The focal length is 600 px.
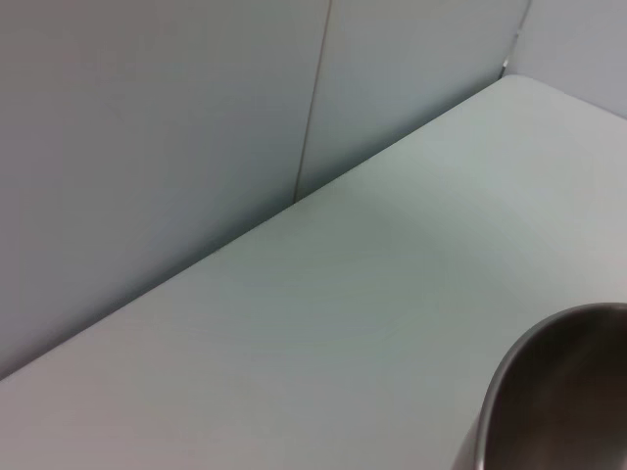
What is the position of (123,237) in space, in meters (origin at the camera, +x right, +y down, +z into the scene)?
(-0.108, 0.000, 0.354)

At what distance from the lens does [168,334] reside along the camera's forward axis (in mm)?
367

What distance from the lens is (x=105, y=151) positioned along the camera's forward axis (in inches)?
11.99

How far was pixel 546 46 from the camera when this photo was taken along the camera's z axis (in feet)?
2.337

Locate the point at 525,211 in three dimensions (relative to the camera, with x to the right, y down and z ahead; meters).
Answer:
(0.189, -0.023, 0.519)

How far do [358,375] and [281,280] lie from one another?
0.088 m

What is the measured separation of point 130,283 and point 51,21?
0.184 metres

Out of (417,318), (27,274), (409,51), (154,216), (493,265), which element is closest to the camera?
(27,274)

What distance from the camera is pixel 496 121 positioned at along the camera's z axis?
24.83 inches

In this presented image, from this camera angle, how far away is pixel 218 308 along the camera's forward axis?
387 mm

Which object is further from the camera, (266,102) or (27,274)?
(266,102)

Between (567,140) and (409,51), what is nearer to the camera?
(409,51)

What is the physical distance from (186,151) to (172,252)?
7.9 cm

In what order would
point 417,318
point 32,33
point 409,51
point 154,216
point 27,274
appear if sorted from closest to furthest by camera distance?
point 32,33
point 27,274
point 154,216
point 417,318
point 409,51

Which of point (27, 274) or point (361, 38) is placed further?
point (361, 38)

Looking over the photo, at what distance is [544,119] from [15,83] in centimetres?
55.4

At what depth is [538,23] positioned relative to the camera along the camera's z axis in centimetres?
70.5

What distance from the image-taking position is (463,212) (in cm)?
50.3

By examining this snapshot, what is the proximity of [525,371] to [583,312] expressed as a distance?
0.179 feet

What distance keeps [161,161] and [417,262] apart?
0.207 meters

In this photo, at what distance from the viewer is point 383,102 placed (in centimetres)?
53.4

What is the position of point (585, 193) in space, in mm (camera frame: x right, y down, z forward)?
(255, -41, 552)

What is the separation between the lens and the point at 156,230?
0.374 meters
